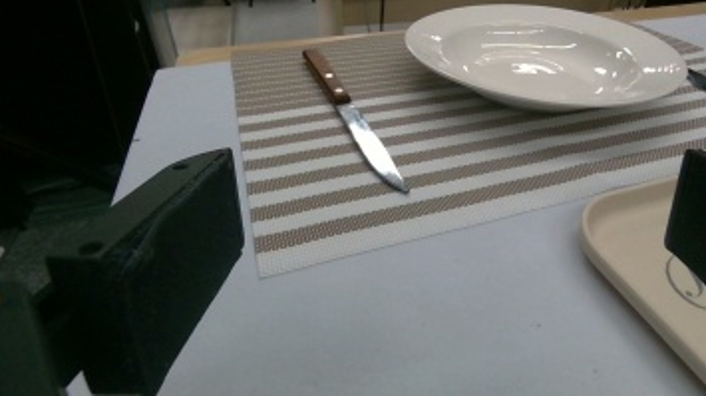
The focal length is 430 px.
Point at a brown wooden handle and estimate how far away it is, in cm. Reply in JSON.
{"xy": [319, 62], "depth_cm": 36.3}
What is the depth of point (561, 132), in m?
0.298
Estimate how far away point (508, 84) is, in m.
0.350
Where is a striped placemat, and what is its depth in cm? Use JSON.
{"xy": [496, 162], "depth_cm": 26.6}
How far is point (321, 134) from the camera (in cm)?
28.8
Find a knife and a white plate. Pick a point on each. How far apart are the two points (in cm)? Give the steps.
Knife: at (370, 146), depth ≈ 27.3 cm
White plate: at (543, 58), depth ≈ 38.9 cm
Difference across the image ≈ 16.8 cm
Depth difference = 38.9 − 27.3 = 11.6 cm
Total distance = √(difference across the image² + depth difference²) = √(16.8² + 11.6²) = 20.4 cm
